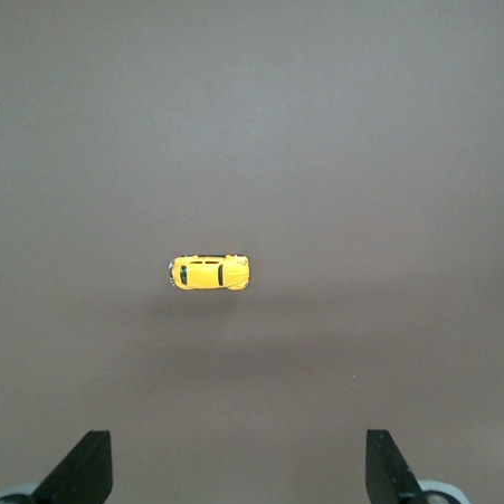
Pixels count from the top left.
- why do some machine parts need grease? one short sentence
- Grease cuts friction and wear between moving parts.
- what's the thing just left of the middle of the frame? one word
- Car
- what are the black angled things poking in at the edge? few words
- The gripper's two fingers
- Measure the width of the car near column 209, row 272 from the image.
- Maybe 0.044 m.
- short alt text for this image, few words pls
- Toy car on plain grey surface
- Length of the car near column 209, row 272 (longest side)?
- I'd say 0.108 m.
